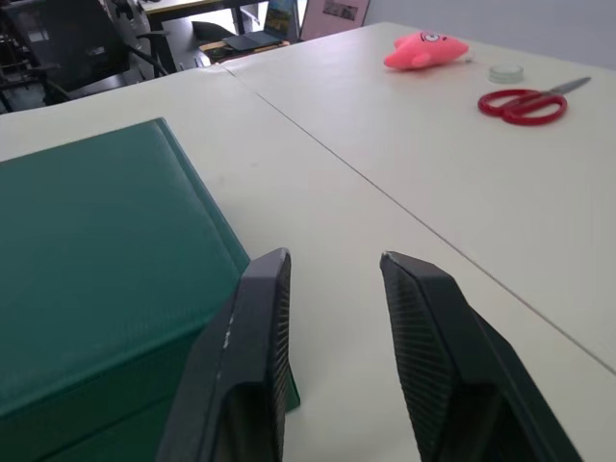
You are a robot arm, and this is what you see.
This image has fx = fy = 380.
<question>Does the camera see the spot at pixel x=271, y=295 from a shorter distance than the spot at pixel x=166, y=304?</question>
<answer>yes</answer>
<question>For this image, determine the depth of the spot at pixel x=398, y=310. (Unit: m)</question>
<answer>about 0.085m</answer>
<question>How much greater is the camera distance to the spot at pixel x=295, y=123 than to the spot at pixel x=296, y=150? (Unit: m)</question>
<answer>about 0.062m</answer>
